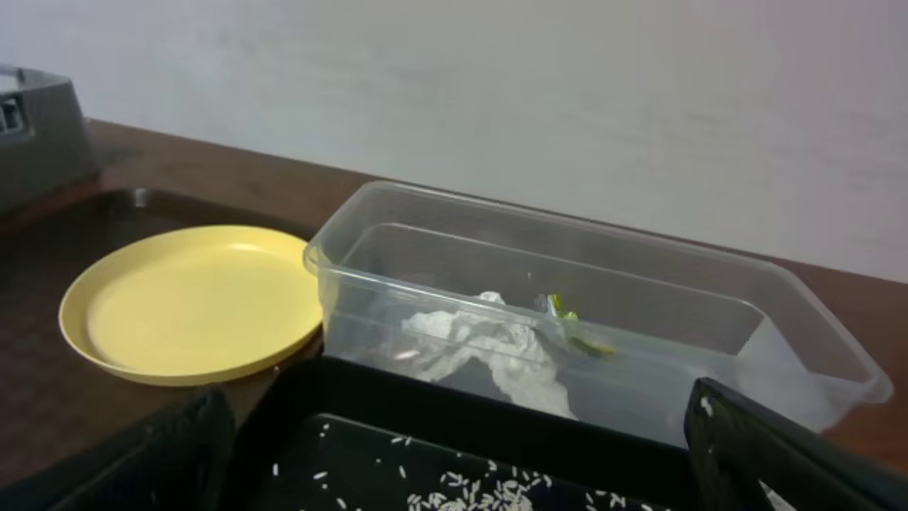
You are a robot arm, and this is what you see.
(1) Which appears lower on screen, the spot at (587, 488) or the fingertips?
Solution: the spot at (587, 488)
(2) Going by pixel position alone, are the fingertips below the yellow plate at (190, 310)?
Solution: yes
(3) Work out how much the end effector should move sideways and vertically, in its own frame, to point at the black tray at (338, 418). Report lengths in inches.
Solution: left: 2.7 in / down: 5.4 in
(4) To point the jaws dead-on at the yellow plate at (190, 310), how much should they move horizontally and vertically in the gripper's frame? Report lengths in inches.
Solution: left: 7.8 in / down: 4.4 in
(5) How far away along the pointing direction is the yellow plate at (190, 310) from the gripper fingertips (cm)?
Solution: about 22.3 cm
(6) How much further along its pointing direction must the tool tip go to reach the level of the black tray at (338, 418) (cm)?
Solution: about 14.3 cm
